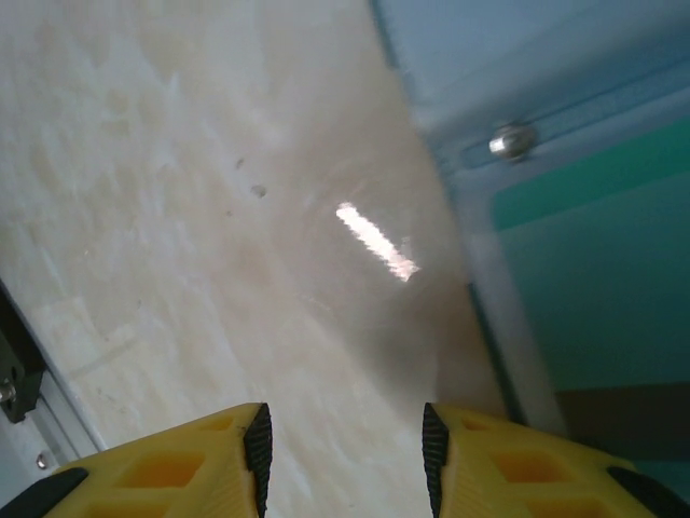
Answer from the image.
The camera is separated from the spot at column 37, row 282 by 9 in.
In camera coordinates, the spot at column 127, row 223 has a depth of 6 in.
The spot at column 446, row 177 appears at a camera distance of 3 in.
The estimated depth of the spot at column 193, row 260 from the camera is 5 in.
